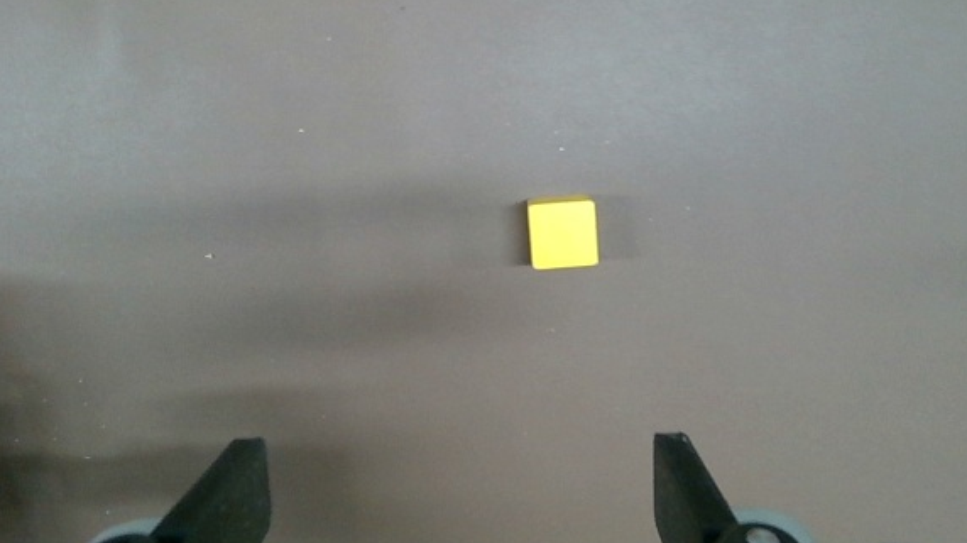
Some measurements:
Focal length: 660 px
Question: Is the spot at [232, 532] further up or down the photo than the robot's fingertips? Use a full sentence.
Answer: In the photo, the spot at [232, 532] appears further down.

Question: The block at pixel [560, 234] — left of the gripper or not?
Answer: no

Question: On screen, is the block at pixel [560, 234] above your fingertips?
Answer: Yes.

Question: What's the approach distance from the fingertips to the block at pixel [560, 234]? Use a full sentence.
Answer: Counting only the direction the gripper points, the block at pixel [560, 234] is ahead of the jaw tips by 33.8 cm.

